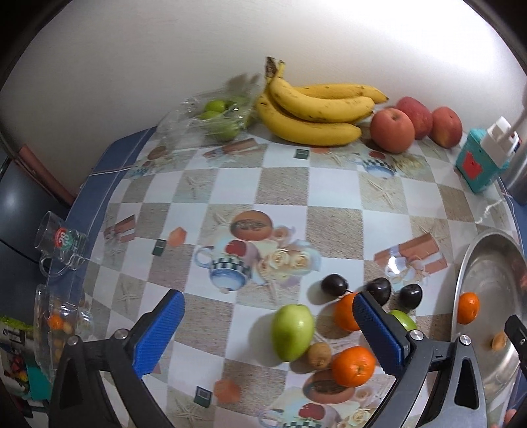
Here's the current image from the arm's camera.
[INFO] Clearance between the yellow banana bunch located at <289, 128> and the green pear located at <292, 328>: 0.215 metres
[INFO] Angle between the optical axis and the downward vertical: 33°
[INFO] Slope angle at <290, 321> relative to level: 6°
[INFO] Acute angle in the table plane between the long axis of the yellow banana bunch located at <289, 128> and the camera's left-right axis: 31°
